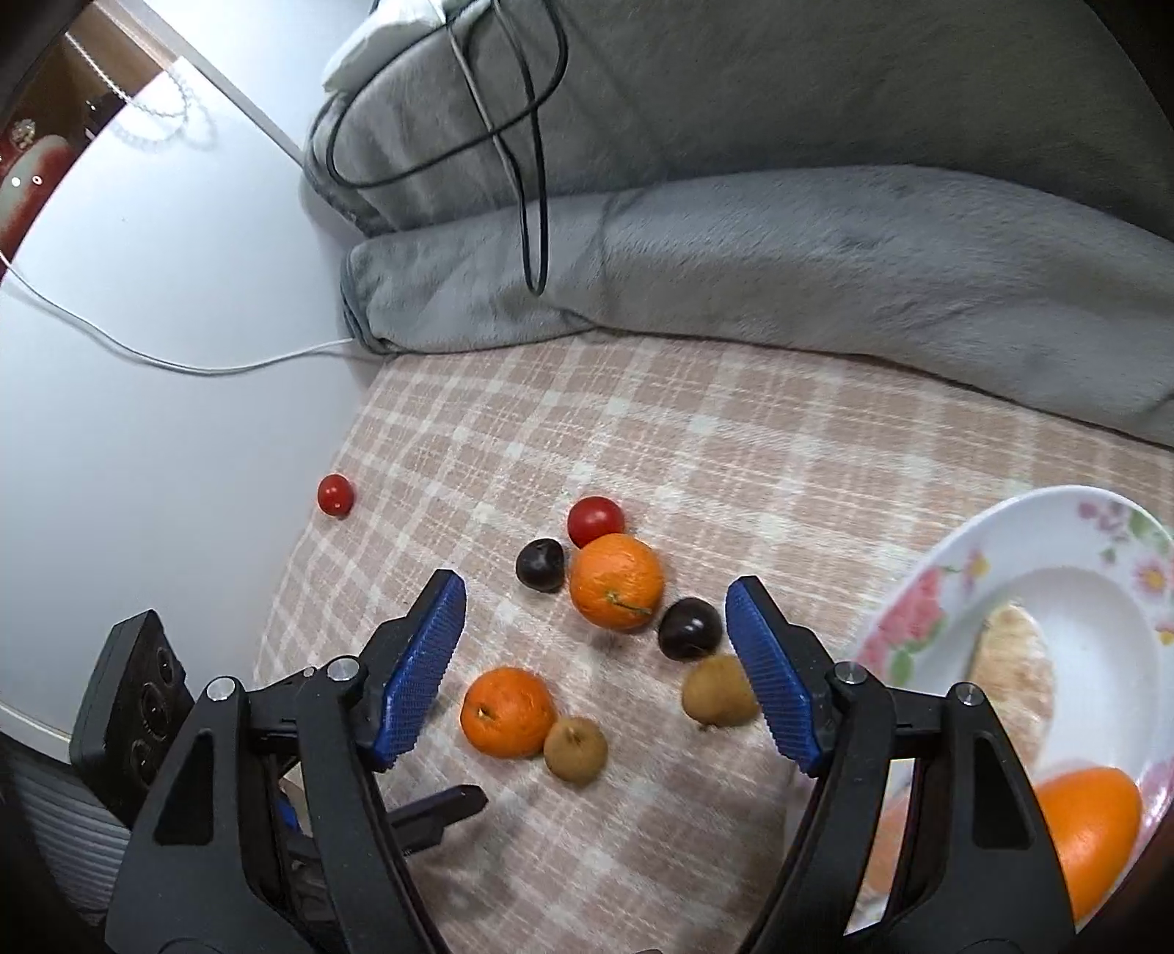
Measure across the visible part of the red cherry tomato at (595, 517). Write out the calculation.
Actual size ≈ 2.4 cm
Edges: (567, 528), (620, 508)
Size in the image = √((620 - 567)² + (528 - 508)²) = 57 px
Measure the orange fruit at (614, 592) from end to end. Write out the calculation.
Actual size ≈ 3.7 cm
Edges: (607, 628), (626, 534)
Size in the image = √((626 - 607)² + (628 - 534)²) = 96 px
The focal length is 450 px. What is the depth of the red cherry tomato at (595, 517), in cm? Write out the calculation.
Depth = focal length × actual size / size in the image = 450 × 2.4 / 57 = 18.9 cm
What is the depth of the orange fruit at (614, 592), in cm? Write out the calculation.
Depth = focal length × actual size / size in the image = 450 × 3.7 / 96 = 17.3 cm
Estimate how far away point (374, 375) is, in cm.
41.9
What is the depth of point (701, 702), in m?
0.132
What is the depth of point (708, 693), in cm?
13.2
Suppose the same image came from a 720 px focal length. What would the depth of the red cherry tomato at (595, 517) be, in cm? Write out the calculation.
Depth = focal length × actual size / size in the image = 720 × 2.4 / 57 = 30.3 cm
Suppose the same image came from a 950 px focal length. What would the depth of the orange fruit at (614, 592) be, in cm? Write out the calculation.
Depth = focal length × actual size / size in the image = 950 × 3.7 / 96 = 36.6 cm
